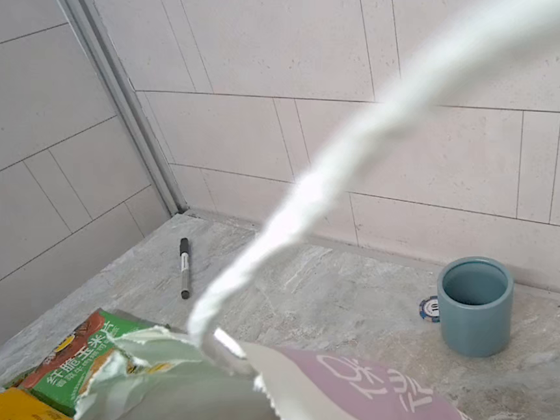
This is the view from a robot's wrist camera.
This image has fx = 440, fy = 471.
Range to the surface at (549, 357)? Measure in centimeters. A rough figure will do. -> 39 centimeters.
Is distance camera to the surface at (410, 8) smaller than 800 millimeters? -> Yes.
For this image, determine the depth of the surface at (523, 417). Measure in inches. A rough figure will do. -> 14 inches.
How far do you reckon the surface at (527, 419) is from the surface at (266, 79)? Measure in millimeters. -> 497 millimeters.
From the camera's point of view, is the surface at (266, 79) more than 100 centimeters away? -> No.
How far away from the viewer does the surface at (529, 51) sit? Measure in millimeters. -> 389 millimeters.
